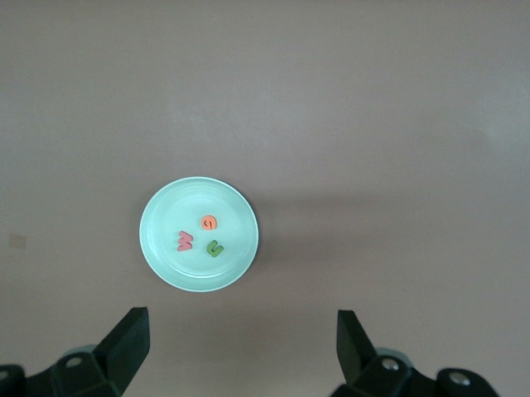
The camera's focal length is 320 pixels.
Is the blue plate's width under 0.11 m?
no
Can you tell how far the blue plate is from the camera? Reply in plain English.
It's about 0.555 m away.
